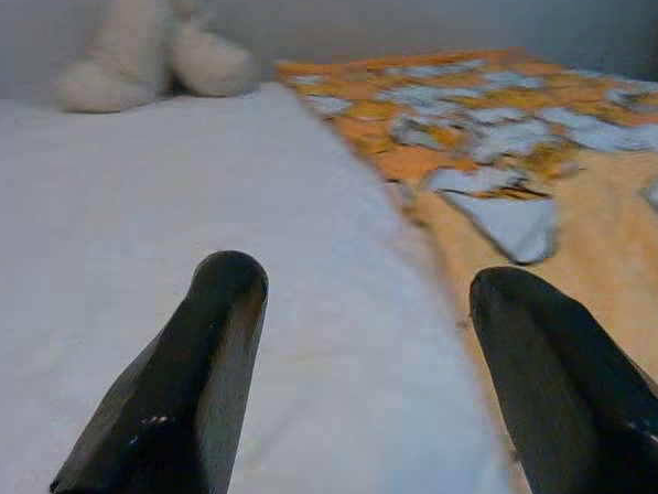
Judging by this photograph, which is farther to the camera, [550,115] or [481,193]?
[550,115]

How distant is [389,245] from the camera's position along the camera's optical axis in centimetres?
49.4

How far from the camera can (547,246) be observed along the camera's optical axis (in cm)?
43.1

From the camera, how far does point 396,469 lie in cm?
28.4

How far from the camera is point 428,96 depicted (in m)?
0.98

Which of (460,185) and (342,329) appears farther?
(460,185)

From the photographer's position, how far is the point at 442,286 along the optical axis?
0.43 m

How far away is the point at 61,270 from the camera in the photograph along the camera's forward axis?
1.598 ft

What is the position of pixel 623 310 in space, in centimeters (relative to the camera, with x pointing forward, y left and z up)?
(35.1, -23.2, -5.0)

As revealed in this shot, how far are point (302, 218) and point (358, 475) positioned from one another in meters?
0.33

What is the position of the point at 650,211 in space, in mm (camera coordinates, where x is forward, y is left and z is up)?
(481, -350, 39)

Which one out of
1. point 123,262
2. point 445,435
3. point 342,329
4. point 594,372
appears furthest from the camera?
point 123,262

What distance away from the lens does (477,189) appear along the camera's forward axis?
0.54 m

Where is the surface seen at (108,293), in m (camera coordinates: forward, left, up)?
(0.447, 0.218, -0.046)

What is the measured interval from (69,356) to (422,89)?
3.035ft

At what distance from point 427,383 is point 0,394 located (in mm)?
324

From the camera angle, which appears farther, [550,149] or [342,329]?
[550,149]

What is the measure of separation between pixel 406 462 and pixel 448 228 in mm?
229

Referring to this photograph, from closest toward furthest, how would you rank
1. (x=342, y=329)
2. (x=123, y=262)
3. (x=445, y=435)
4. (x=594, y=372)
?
(x=594, y=372)
(x=445, y=435)
(x=342, y=329)
(x=123, y=262)

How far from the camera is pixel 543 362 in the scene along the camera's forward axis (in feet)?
0.24

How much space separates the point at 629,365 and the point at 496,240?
1.252 feet

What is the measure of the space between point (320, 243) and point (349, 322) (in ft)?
0.45

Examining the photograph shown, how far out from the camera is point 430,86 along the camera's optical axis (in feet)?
3.51
